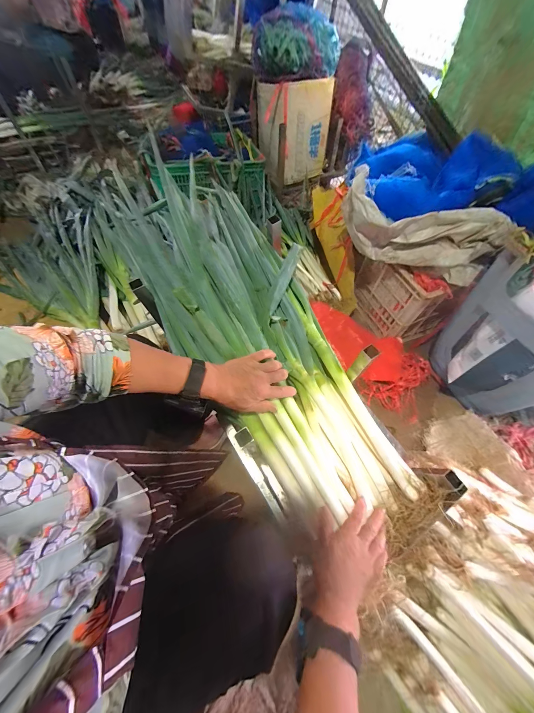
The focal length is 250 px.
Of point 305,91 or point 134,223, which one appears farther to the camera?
point 305,91

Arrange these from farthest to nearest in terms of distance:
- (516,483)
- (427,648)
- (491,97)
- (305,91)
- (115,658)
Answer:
(305,91)
(491,97)
(516,483)
(427,648)
(115,658)

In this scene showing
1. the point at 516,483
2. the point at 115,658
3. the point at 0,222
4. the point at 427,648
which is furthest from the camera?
the point at 0,222

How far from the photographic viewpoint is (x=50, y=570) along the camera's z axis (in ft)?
0.645

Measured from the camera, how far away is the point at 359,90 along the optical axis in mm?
1056

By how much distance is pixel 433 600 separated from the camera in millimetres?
522

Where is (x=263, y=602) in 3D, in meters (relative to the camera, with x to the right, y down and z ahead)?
(-0.005, 0.374, 0.382)

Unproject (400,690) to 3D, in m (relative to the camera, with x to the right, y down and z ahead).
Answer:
(0.269, 0.672, 0.505)

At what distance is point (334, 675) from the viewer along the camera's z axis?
27.9cm

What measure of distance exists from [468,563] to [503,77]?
4.367ft

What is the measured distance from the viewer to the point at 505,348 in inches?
25.75

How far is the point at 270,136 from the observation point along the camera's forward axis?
114.1cm

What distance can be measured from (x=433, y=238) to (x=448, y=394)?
0.505m

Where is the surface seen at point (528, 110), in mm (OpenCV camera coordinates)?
(778, -730, 746)

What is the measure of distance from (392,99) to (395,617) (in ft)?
5.882

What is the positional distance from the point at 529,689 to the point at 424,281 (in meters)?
0.871

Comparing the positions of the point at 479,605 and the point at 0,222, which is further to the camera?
the point at 0,222

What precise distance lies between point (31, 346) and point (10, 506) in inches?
6.19

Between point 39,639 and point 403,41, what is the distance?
5.972 ft

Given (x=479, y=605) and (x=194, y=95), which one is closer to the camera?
(x=479, y=605)

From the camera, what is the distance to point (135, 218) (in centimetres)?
58.4

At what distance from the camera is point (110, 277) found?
37.64 inches

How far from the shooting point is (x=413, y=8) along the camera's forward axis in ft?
3.044
